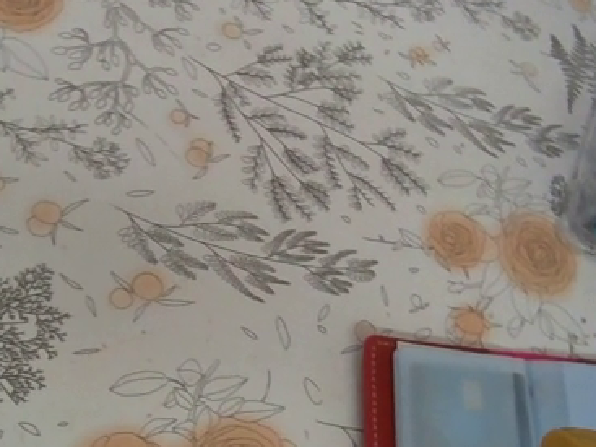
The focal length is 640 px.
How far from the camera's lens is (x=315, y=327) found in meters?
0.26

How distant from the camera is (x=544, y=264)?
0.31m

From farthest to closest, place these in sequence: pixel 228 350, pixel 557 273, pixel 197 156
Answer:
pixel 557 273
pixel 197 156
pixel 228 350

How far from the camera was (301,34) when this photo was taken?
310 mm

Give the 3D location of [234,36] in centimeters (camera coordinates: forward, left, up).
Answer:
(29.7, 3.0, 8.7)

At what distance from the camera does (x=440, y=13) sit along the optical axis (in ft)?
1.14

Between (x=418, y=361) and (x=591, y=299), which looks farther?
(x=591, y=299)

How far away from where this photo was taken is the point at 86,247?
0.24m

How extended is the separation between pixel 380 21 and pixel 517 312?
15.5cm

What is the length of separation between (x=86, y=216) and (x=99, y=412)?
0.243 ft

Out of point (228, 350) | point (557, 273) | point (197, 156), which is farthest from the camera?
point (557, 273)

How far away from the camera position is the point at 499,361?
0.895 feet

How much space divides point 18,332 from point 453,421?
0.17 m

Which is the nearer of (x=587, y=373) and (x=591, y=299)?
(x=587, y=373)

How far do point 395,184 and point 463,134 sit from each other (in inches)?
1.99

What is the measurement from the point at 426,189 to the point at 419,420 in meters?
0.10

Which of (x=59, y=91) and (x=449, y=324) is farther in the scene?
(x=449, y=324)

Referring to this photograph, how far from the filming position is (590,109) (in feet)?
1.17

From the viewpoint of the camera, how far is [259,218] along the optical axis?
0.875 feet

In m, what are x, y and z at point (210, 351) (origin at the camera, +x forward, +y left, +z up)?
(0.239, 0.033, -0.049)

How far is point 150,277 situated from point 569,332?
0.615 ft

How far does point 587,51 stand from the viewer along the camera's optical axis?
0.37m

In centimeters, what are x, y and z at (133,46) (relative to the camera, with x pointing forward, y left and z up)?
(27.6, 7.2, 7.8)
